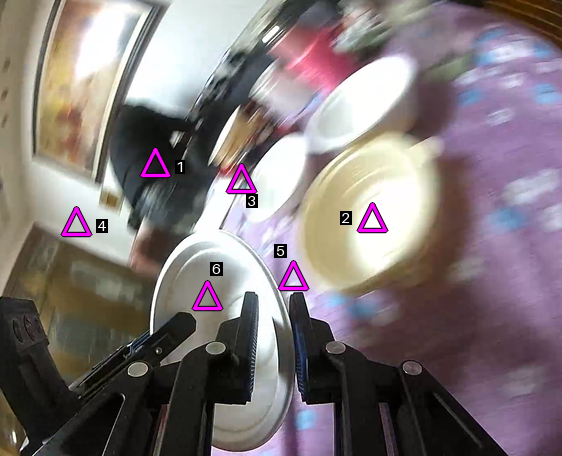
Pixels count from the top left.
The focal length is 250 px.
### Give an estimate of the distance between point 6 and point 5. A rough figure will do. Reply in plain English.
My estimate is 14 cm.

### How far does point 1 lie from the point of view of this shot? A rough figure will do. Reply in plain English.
Estimated at 101 cm.

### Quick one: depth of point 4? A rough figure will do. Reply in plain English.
I'd say 245 cm.

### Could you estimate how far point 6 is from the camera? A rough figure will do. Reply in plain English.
I'd say 17 cm.

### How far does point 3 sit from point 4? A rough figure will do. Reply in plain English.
roughly 309 cm

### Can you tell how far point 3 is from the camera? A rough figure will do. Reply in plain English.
63 cm.

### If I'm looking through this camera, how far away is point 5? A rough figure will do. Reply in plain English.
About 30 cm from the camera.

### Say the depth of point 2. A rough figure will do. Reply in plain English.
Maybe 24 cm.

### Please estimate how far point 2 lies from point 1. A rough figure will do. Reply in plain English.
Somewhere around 105 cm.

